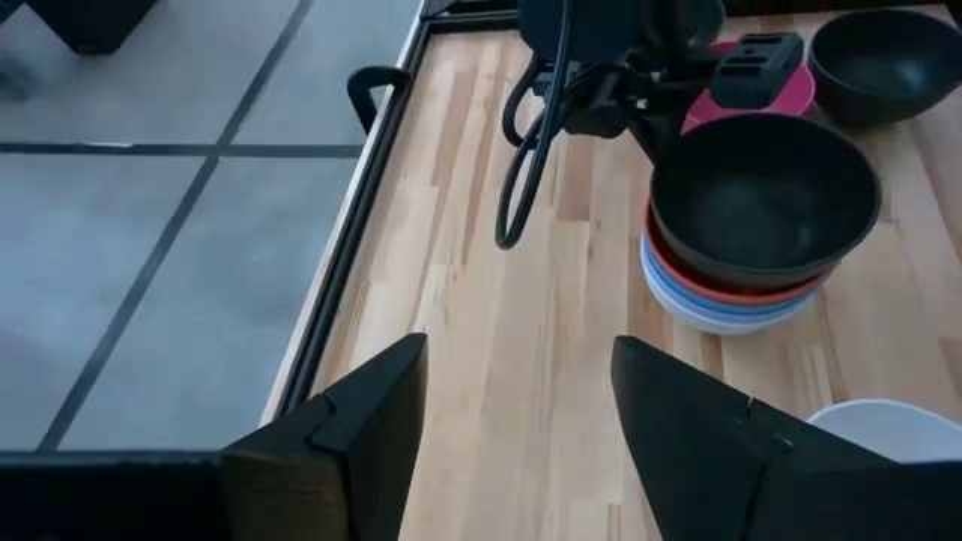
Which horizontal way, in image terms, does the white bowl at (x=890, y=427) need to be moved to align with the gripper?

left

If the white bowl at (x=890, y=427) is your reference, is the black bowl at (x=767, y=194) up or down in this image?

up

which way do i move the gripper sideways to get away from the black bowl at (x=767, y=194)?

left

